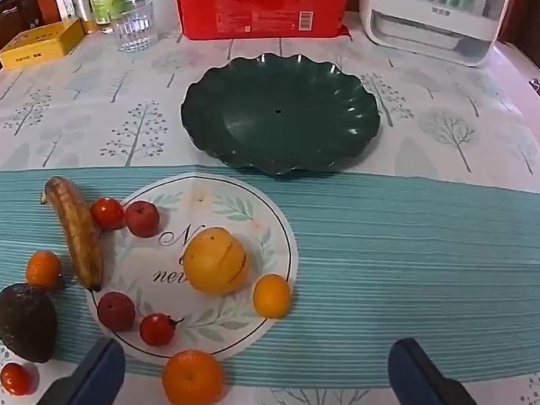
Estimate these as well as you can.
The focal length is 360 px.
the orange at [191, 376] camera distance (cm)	23.8
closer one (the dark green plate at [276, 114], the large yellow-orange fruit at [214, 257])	large yellow-orange fruit
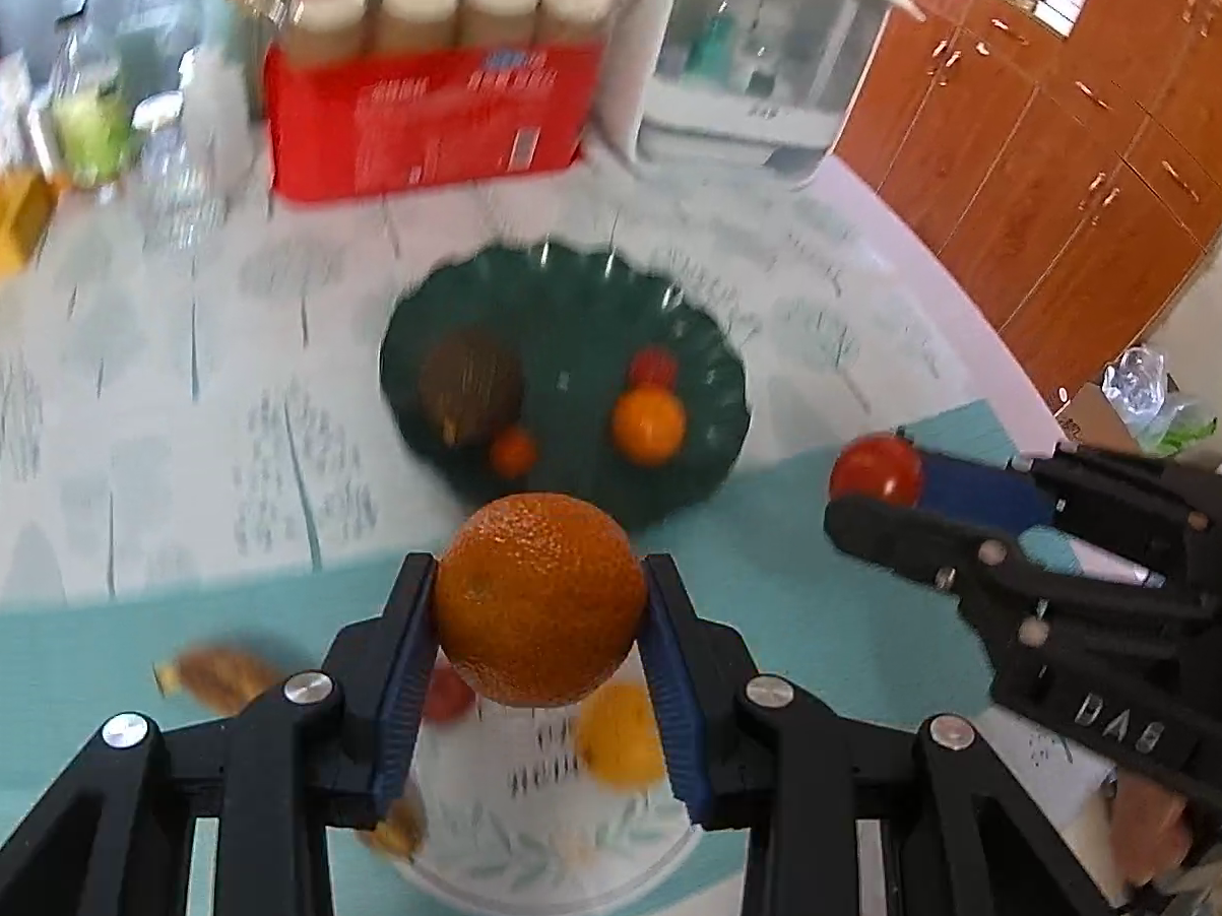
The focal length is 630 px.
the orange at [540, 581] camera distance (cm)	10.0
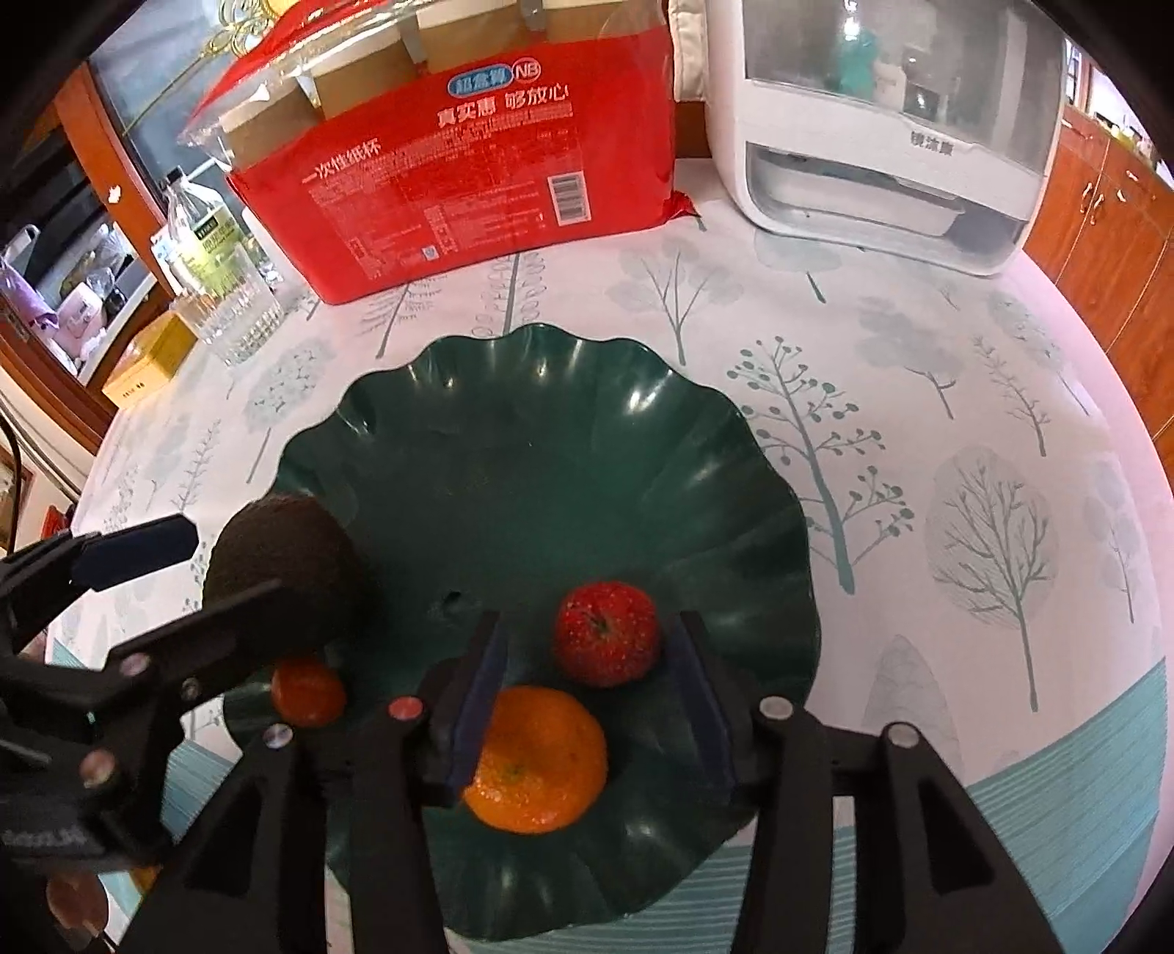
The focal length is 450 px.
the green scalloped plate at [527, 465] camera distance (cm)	18.0
